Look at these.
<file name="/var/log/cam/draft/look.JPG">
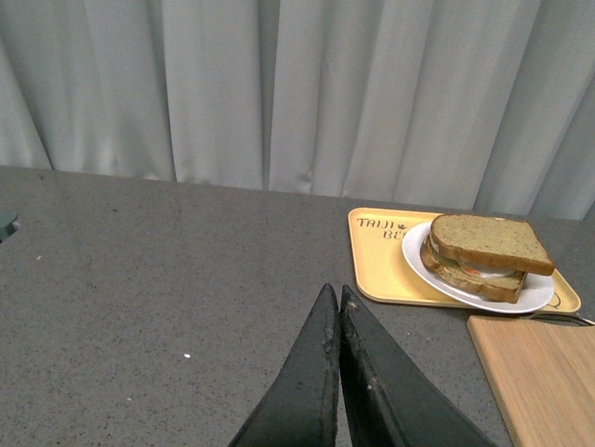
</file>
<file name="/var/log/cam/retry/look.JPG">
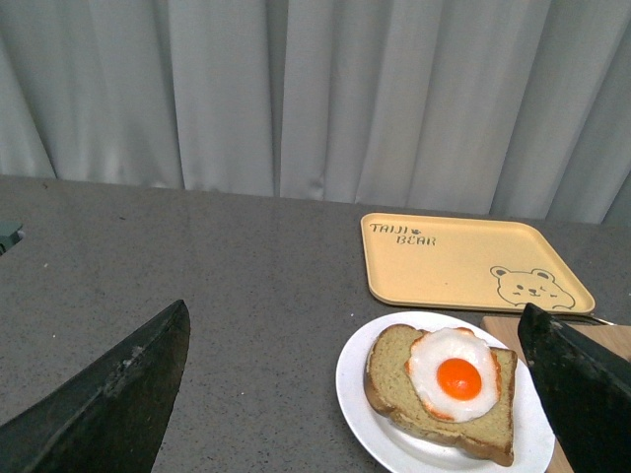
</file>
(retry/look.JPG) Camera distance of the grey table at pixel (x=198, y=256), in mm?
579 mm
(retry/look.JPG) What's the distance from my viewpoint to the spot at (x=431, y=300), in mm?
527 mm
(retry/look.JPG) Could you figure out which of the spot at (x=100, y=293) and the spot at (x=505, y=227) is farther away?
the spot at (x=505, y=227)
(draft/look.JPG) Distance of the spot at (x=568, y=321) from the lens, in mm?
481 mm
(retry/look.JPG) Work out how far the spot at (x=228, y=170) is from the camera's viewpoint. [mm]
728 mm
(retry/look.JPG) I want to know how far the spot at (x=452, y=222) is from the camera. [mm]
701 mm
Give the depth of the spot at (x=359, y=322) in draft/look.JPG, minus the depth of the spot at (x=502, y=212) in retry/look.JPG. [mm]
-675 mm
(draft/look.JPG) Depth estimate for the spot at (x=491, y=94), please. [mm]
588 mm
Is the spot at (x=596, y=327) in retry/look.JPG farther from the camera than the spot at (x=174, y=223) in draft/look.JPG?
nope
